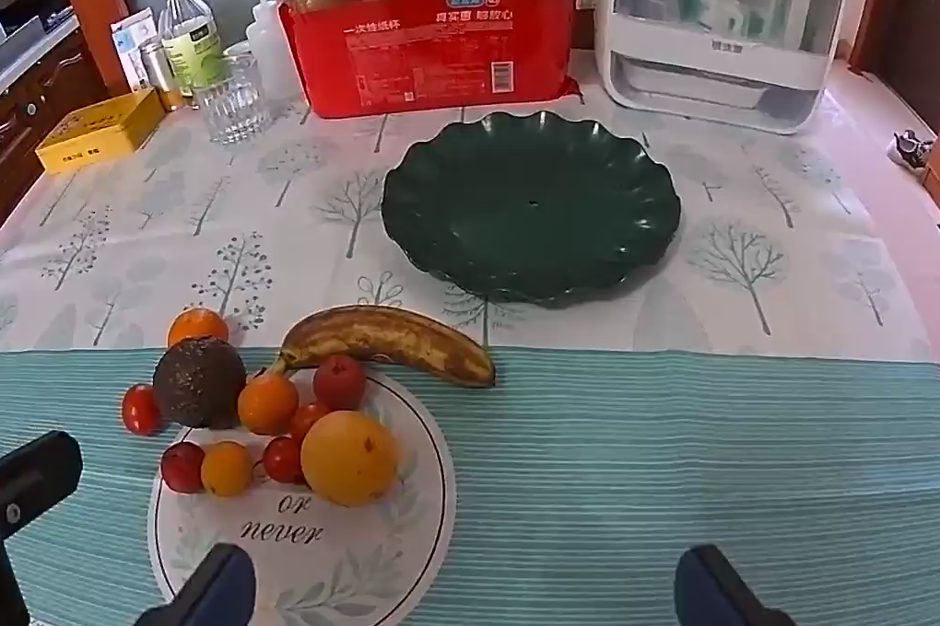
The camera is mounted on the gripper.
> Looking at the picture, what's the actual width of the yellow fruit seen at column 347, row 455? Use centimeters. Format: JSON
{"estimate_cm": 5.3}
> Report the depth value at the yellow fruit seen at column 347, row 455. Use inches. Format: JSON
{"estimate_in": 11.6}
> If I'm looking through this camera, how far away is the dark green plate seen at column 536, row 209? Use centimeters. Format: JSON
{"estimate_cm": 44.5}
